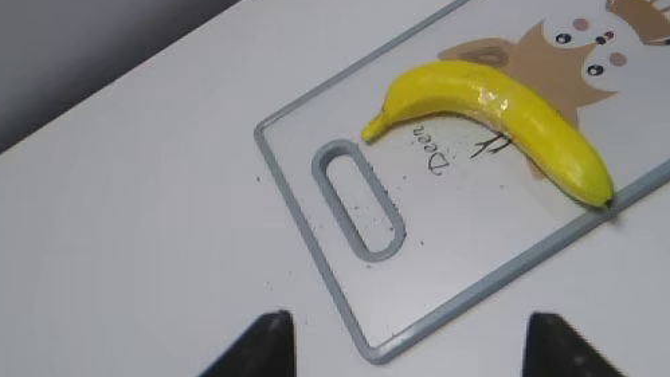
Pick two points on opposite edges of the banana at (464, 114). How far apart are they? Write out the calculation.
Physical size ≈ 16.2 cm
Endpoints: (387, 93), (598, 153)
Apparent size = √((598 − 387)² + (153 − 93)²) = 219 px
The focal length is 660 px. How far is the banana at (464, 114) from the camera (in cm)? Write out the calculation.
Depth = focal length × physical size / apparent size = 660 × 16.2 / 219 = 48.8 cm
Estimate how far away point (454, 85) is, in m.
0.475
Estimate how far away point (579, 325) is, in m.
0.408
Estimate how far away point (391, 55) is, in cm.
55.0
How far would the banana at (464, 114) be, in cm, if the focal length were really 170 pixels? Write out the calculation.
Depth = focal length × physical size / apparent size = 170 × 16.2 / 219 = 12.6 cm
